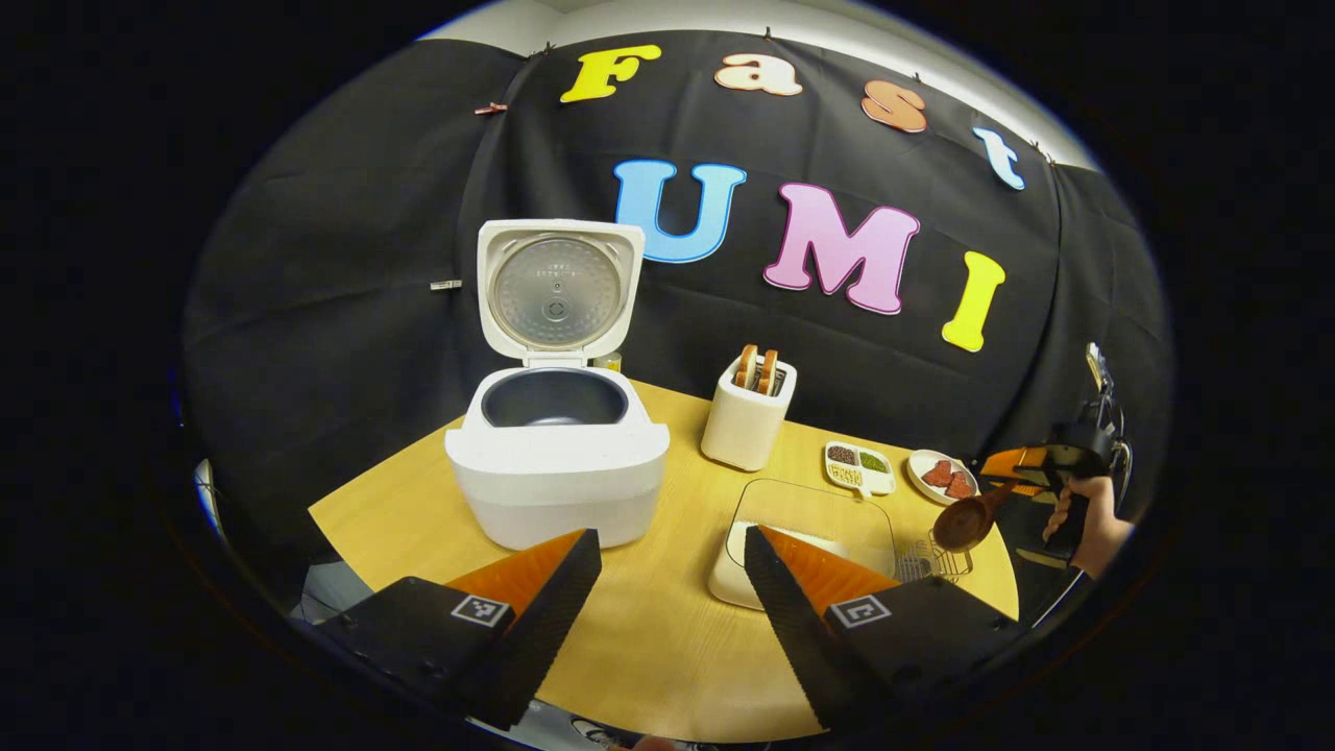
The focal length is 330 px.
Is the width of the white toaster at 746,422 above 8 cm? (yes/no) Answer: yes
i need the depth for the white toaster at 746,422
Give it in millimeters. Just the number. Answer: 506
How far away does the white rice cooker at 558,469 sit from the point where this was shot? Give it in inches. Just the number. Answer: 10.2
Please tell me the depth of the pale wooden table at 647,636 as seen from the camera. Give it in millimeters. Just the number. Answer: 251
